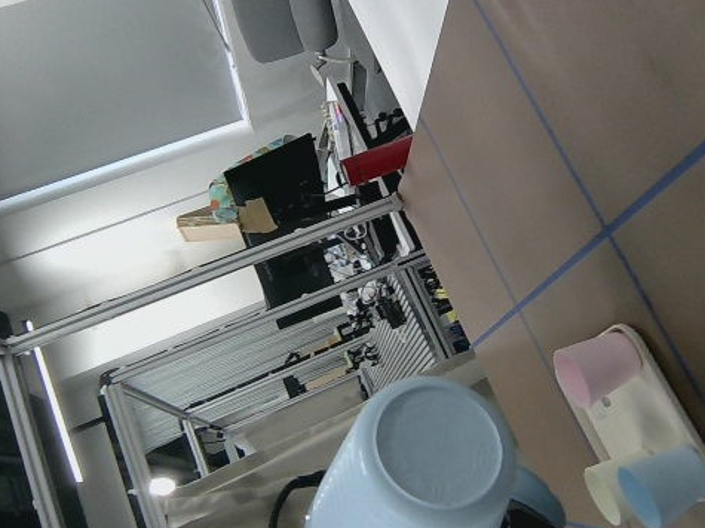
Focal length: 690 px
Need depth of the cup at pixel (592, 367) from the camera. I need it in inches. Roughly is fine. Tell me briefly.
The distance between the lens and the cup at pixel (592, 367) is 31 inches.

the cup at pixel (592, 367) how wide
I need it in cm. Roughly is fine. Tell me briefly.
The cup at pixel (592, 367) is roughly 6 centimetres across.

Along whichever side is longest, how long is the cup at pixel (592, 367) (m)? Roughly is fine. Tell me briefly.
A ruler laid along the cup at pixel (592, 367) would read about 0.10 metres.

